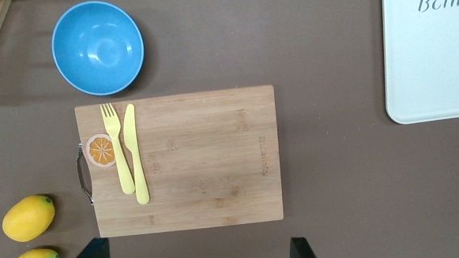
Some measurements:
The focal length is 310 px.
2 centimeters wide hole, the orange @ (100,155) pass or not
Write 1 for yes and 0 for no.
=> 0
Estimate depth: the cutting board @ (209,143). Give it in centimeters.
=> 51.2
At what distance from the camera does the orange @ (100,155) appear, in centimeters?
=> 51.1
